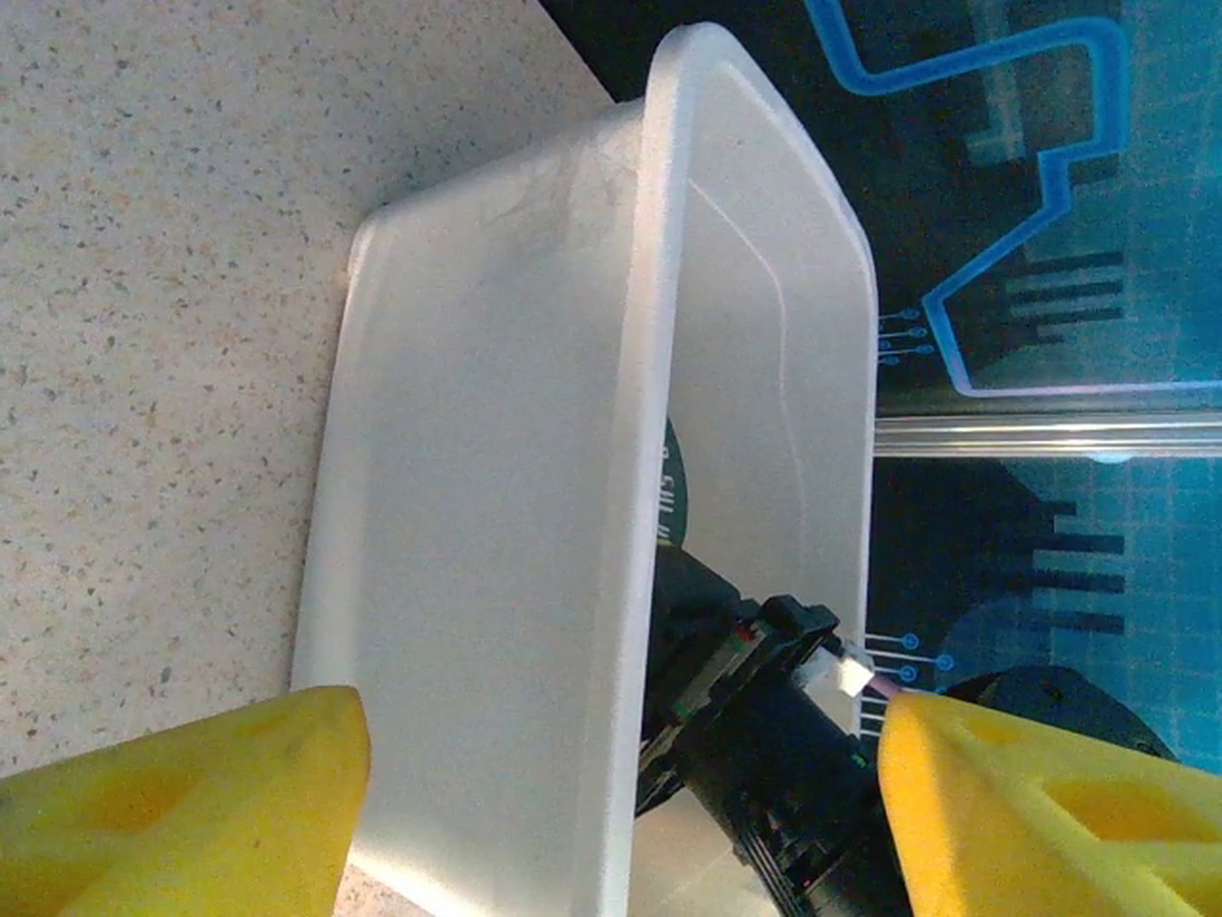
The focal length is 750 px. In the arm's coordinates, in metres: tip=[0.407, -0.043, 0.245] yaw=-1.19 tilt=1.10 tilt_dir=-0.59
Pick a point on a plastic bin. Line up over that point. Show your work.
Plastic bin: at (527, 297)
Going straight down, the gripper lands: left of the image
Offset right in the image ≈ 0.115 m
Offset up in the image ≈ 0.097 m
Image right, in the arm's axes = (cos(yaw), sin(yaw)) = (cos(-1.19), sin(-1.19)) = (0.372, -0.928)
Image up, in the arm's axes = (-sin(yaw), cos(yaw)) = (0.928, 0.372)
Move = offset right × image right + offset up × image up = 0.115 × (0.372, -0.928) + 0.097 × (0.928, 0.372) = (0.133, -0.071) m
Target = tip + move = (0.407, -0.043) + (0.133, -0.071) = (0.540, -0.114) m
Length of the move = √(0.133² + (-0.071)²) = 0.151 m
Lined up before the move (within 0.02 m)? 0.151 ≥ 0.02, so no
